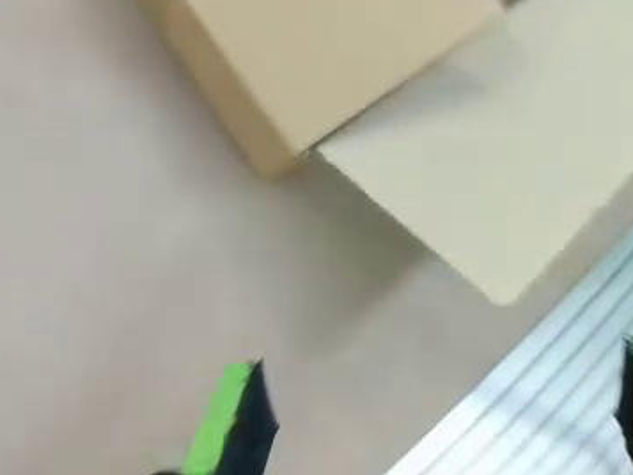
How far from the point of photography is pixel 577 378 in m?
0.627

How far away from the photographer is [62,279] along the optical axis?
377 millimetres

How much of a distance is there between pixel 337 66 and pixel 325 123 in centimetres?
3.0

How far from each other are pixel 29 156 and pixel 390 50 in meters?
0.231

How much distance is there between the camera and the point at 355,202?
43.7cm

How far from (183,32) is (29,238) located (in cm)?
15.6

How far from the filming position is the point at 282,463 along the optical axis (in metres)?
0.411

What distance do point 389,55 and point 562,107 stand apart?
0.324ft

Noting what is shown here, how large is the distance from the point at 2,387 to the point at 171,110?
0.206 metres

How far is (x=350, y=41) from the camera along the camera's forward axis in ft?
1.018

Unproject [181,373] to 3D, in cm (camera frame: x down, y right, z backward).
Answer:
(8.6, -8.6, -39.6)

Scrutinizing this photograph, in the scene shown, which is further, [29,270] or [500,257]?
[29,270]

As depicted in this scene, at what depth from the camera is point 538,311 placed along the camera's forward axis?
18.79 inches

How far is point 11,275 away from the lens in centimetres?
36.8

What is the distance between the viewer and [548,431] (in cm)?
60.3

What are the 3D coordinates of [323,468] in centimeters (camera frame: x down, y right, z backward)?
(15.7, 0.2, -41.8)

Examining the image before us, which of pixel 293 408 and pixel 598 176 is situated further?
pixel 293 408

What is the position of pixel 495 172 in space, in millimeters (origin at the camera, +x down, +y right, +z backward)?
(-31, 87, -303)

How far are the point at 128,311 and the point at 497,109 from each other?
25.0 cm

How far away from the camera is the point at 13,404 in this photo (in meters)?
0.363
